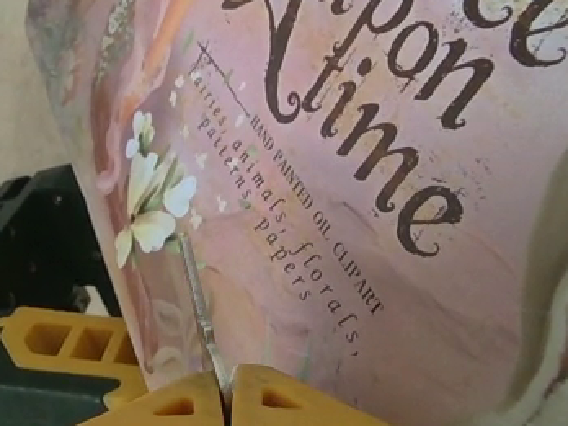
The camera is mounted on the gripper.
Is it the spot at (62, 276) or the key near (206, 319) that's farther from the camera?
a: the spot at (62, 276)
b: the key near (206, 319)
a
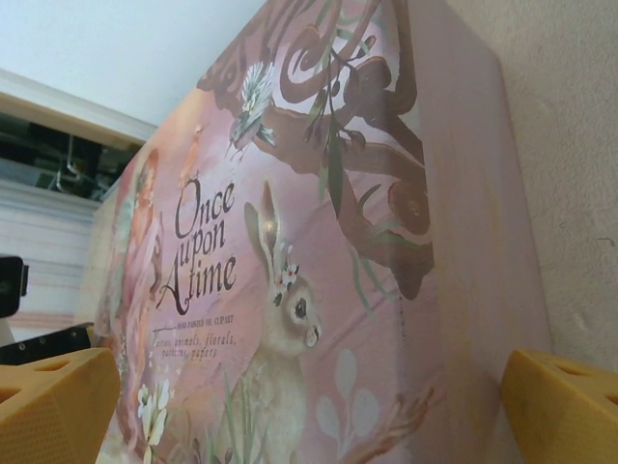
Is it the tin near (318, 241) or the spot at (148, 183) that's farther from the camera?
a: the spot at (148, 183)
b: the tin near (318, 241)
a
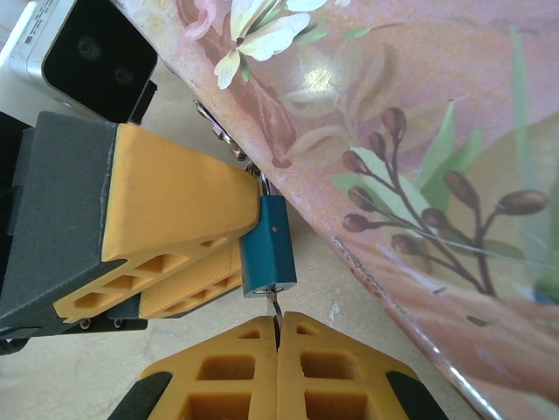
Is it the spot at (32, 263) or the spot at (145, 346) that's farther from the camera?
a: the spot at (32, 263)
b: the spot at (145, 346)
b
